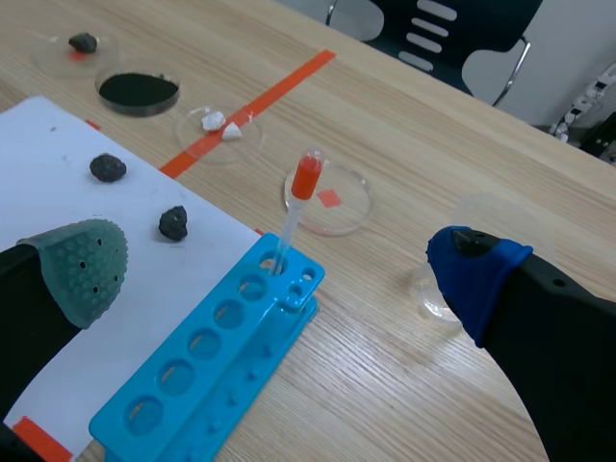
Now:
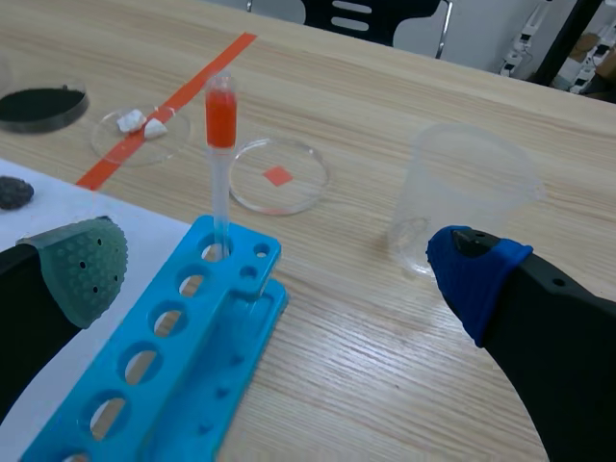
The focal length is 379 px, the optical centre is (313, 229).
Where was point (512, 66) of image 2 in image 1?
[579, 112]
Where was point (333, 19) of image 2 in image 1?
[408, 35]
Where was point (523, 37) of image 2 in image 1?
[598, 84]
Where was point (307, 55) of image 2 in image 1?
[377, 84]
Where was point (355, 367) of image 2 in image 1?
[361, 382]
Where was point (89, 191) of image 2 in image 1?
[170, 178]
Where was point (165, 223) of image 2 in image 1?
[226, 221]
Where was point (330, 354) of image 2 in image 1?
[342, 366]
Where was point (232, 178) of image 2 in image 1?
[289, 192]
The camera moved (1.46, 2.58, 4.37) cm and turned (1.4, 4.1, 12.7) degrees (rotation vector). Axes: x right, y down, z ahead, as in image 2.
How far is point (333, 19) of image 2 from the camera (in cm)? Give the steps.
Same point in image 1: (408, 35)
Lens distortion: small
With the camera's turn undone = (408, 35) rotated by (-1.4, -4.1, -12.7) degrees = (336, 36)
Parallax in y = 36 - 19 = 17 px
Pixels from centre = 36 - 229 = -193 px
Depth = (focal length * move down - pixels from centre * move ahead) / parallax = (379 * 2.58 - (-193) * 4.37) / 17 = (977.82 - (-843.41)) / 17 = 1821.23 / 17 = 107.1 cm
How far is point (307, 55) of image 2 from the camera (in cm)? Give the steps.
Same point in image 1: (377, 84)
Lens distortion: small
With the camera's turn undone = (377, 84) rotated by (-1.4, -4.1, -12.7) degrees = (317, 88)
Parallax in y = 88 - 55 = 33 px
Pixels from centre = 88 - 229 = -141 px
Depth = (focal length * move down - pixels from centre * move ahead) / parallax = (379 * 2.58 - (-141) * 4.37) / 33 = (977.82 - (-616.17)) / 33 = 1593.99 / 33 = 48.3 cm
